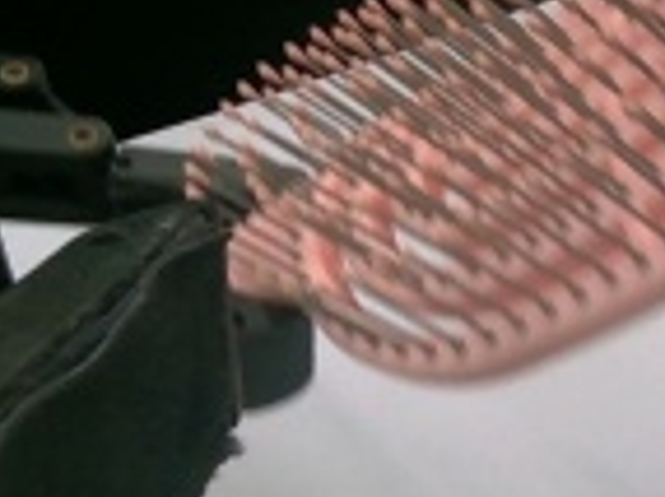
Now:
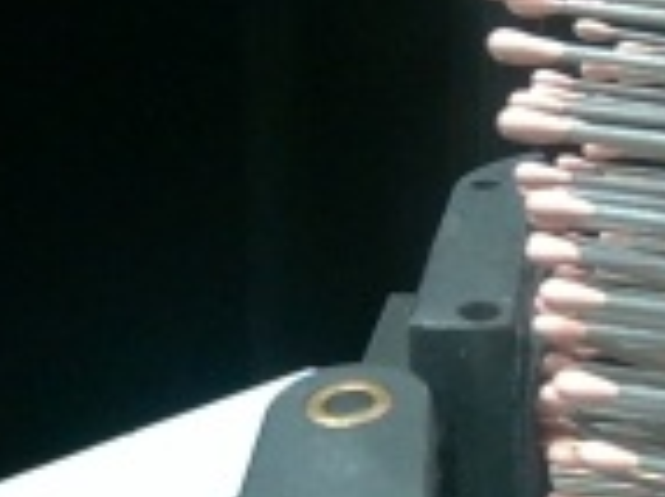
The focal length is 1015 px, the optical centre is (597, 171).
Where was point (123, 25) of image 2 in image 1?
out of view
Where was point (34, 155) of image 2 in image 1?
out of view
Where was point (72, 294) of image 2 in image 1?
out of view
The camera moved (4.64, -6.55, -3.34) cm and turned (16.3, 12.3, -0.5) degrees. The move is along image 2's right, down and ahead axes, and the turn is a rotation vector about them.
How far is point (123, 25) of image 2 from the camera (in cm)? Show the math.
Same point in image 1: out of view, so can't triangulate
Estimated depth ≈ 118.6 cm
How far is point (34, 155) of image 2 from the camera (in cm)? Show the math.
Same point in image 1: out of view, so can't triangulate
Estimated depth ≈ 114.4 cm
